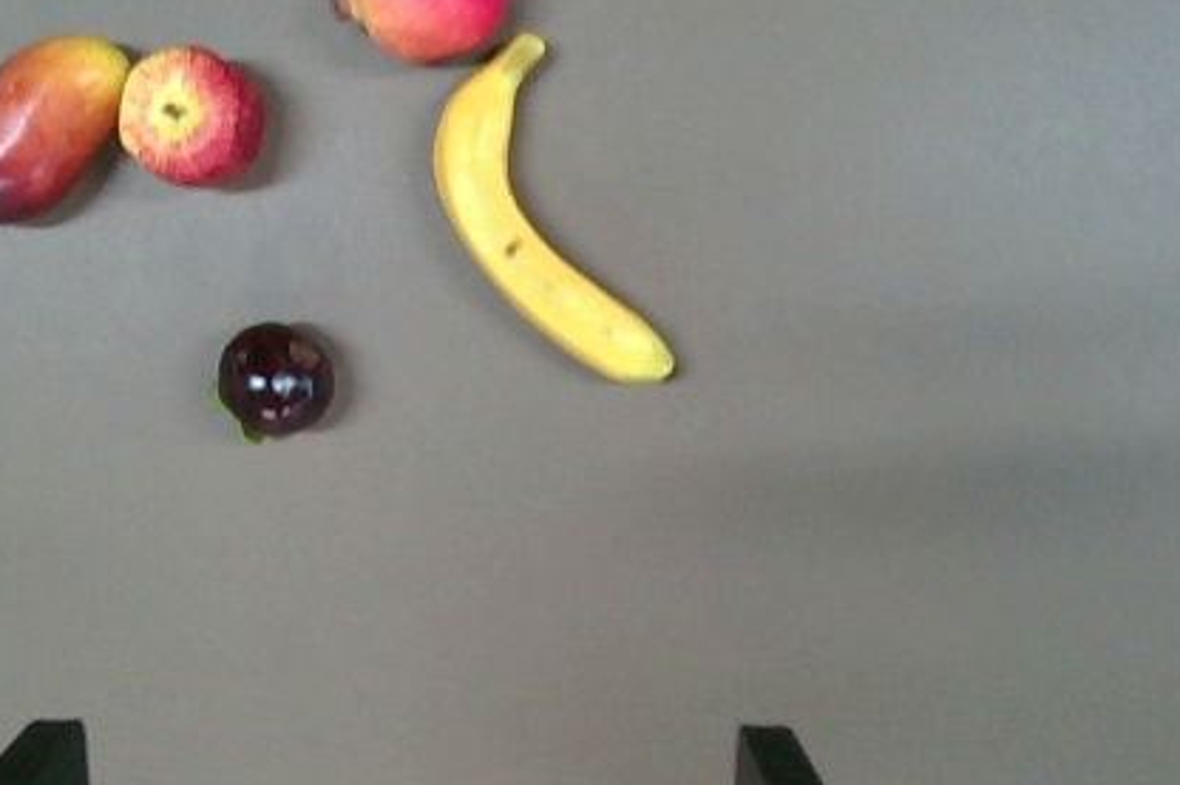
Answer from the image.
Query: Suppose a caption reads 'the apple seen at column 191, row 114 appears on the right side of the yellow banana seen at column 563, row 298'. Is the caption in error?
Result: Yes.
Query: Suppose the image is cut in two down the middle and only the right piece is saved. Is the apple seen at column 191, row 114 in the saved piece?
Result: No.
Query: To get the yellow banana seen at column 563, row 298 sliding away from the small dark fruit seen at column 273, row 383, which side of it do I hit, left or right, camera view?
Result: Left.
